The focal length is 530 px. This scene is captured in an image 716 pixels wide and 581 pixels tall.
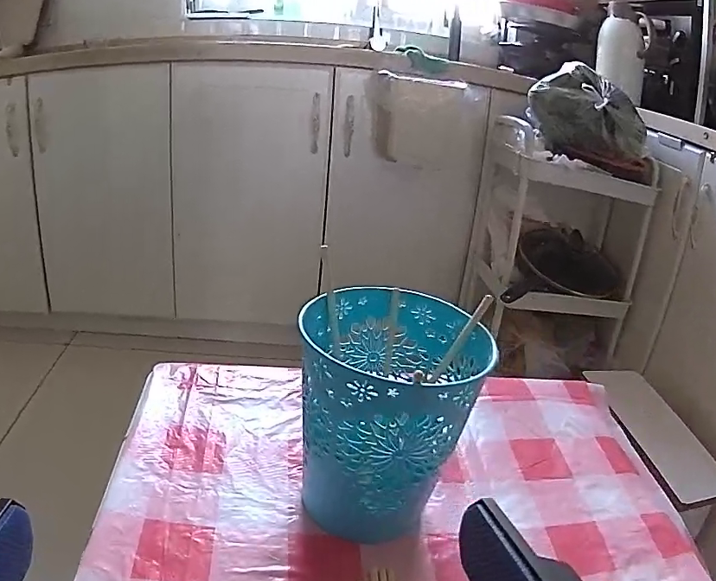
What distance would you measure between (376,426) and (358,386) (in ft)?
0.100

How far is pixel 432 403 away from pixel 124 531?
0.785 ft

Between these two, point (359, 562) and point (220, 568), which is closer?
point (220, 568)

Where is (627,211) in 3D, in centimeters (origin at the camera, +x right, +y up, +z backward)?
(67.5, 20.8, -119.4)

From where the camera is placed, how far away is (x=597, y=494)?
1.471 ft

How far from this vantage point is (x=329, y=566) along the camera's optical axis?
1.139 ft

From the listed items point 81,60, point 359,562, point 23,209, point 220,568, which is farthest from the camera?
point 23,209

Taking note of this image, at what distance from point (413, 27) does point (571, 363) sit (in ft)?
3.886

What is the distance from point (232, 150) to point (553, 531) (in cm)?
105.2

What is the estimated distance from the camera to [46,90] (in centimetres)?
106.5

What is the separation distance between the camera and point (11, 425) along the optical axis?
0.976m

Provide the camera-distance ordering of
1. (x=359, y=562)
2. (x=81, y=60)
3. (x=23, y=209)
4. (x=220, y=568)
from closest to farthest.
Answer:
(x=220, y=568) < (x=359, y=562) < (x=81, y=60) < (x=23, y=209)

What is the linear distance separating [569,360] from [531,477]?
82.4 centimetres

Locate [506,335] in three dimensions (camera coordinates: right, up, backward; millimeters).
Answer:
(343, -94, -1188)

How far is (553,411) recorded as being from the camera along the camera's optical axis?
1.835 ft

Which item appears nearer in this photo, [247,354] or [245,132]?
[245,132]

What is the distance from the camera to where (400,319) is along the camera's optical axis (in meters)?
0.417

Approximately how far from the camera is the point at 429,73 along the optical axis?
1146 mm

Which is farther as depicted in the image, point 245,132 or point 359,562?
point 245,132

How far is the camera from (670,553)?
37.9 centimetres

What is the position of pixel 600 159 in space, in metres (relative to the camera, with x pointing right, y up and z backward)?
(0.515, 0.279, -1.012)

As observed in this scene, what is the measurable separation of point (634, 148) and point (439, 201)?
49.7cm

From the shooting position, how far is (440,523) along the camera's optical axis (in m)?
0.402
